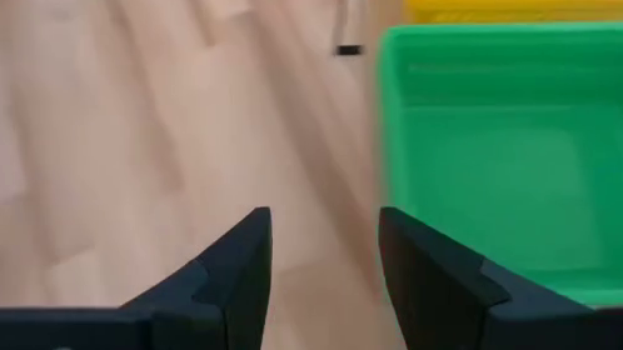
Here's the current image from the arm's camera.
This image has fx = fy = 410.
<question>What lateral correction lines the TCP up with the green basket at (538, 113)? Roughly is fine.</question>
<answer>right: 14 centimeters</answer>
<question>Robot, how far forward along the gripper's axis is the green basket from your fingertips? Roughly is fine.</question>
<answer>14 centimeters</answer>
